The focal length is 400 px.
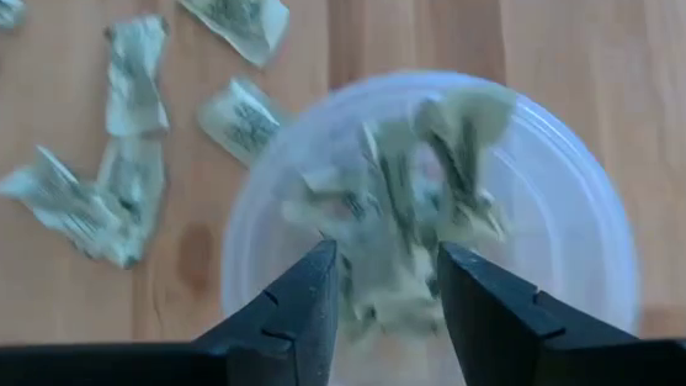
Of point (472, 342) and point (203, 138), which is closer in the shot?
point (472, 342)

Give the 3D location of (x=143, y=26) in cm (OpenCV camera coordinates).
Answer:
(-10.2, -8.5, 20.5)

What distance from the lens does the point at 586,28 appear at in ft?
0.638

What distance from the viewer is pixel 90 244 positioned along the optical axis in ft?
0.621

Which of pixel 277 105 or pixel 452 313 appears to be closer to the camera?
pixel 452 313

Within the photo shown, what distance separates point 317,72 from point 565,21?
0.418 feet

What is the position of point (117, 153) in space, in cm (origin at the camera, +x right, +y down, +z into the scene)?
(-10.9, -1.9, 19.5)

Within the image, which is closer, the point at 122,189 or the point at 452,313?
the point at 452,313

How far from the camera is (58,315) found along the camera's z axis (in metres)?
0.193

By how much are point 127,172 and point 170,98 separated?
42 mm

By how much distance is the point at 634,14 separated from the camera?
0.194 meters

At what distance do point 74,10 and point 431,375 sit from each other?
255 mm

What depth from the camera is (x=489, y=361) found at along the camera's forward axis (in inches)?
2.95

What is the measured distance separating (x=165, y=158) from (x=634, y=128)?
22.9 centimetres

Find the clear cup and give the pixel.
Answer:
[559,199]

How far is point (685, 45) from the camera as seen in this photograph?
0.626ft

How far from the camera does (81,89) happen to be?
0.673 ft

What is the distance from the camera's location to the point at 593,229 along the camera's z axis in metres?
0.120
